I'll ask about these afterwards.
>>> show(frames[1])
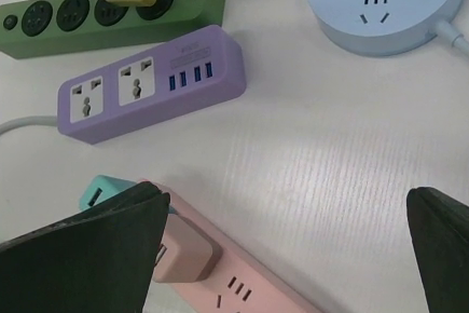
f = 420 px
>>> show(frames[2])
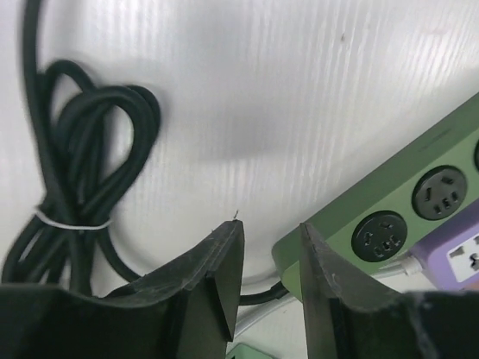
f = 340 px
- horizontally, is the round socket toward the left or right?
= right
